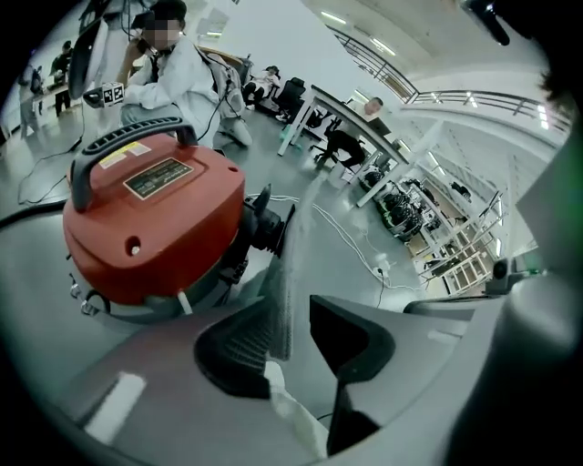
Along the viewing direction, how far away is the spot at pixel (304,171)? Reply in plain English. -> From where the picture was taken, the spot at pixel (304,171) is about 1.388 m away.
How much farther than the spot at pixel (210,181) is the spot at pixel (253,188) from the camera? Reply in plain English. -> Along the viewing axis, the spot at pixel (253,188) lies beyond the spot at pixel (210,181) by 0.704 m.
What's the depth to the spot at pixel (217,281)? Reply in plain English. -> Along the camera's viewing axis, the spot at pixel (217,281) is 0.159 m out.
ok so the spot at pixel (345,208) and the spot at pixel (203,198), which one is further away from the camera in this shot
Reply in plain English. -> Between the spot at pixel (203,198) and the spot at pixel (345,208), the one that lies farther from the camera is the spot at pixel (345,208).
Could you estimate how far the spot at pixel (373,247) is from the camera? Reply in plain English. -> Along the camera's viewing axis, the spot at pixel (373,247) is 1.145 m out.
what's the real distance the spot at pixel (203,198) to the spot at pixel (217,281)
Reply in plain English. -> Straight-line distance, the spot at pixel (203,198) to the spot at pixel (217,281): 0.114 m.
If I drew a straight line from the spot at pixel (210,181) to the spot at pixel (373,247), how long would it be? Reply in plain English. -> The actual distance between the spot at pixel (210,181) and the spot at pixel (373,247) is close to 1.336 m.
